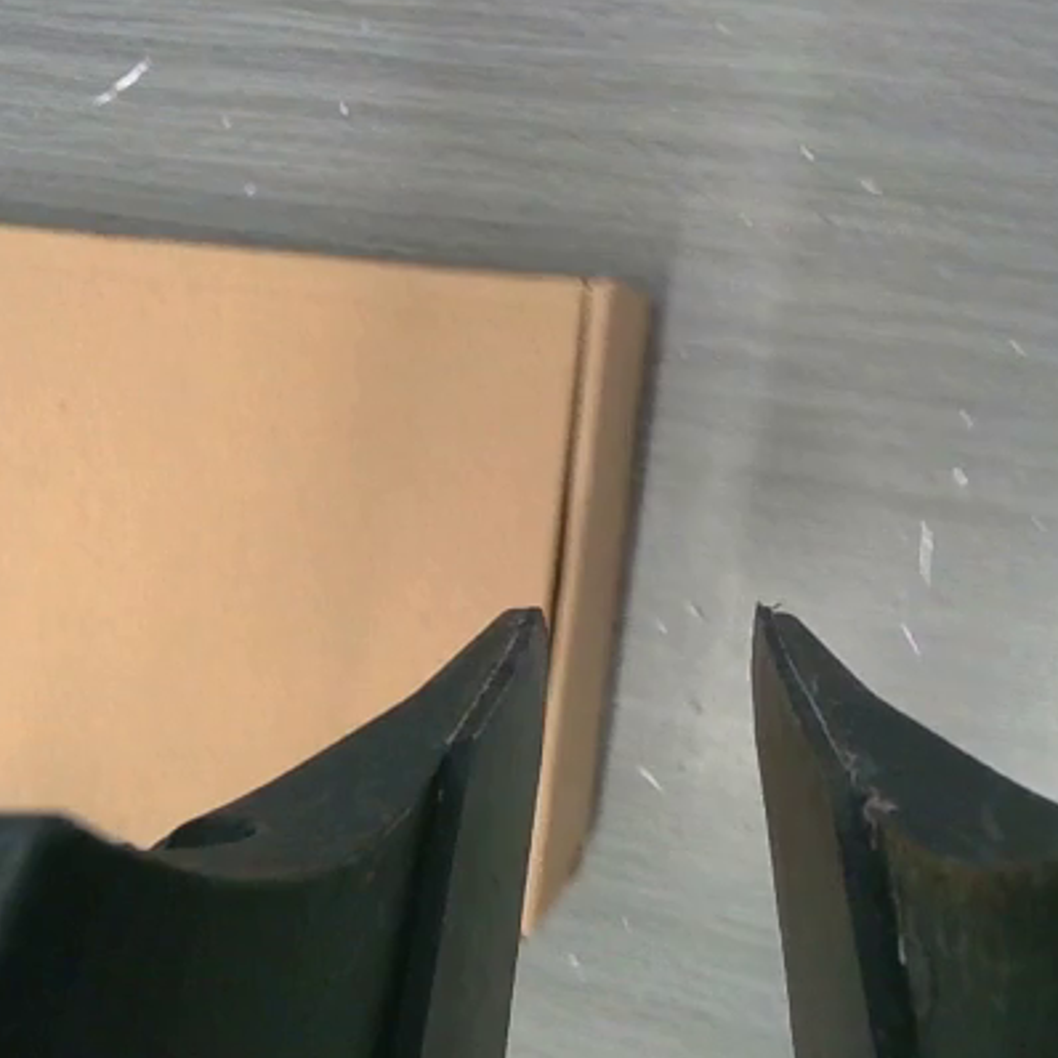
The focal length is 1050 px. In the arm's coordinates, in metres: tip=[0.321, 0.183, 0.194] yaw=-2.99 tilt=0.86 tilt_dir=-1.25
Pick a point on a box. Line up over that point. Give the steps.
Box: at (195, 519)
Going straight down, the gripper lands at: (761, 544)
Gap right in the image ~ -0.153 m
Gap up in the image ~ 0.009 m
Image right, in the arm's axes = (cos(yaw), sin(yaw)) = (cos(-2.99), sin(-2.99)) = (-0.989, -0.151)
Image up, in the arm's axes = (-sin(yaw), cos(yaw)) = (0.151, -0.989)
Move = gap right * image right + gap up * image up = -0.153 * (-0.989, -0.151) + 0.009 * (0.151, -0.989) = (0.153, 0.014) m
Goal = tip + move = (0.321, 0.183) + (0.153, 0.014) = (0.474, 0.197) m
Distance to move = sqrt(0.153**2 + 0.014**2) = 0.154 m
Already lined up (within 0.02 m)? 0.154 >= 0.02, so no
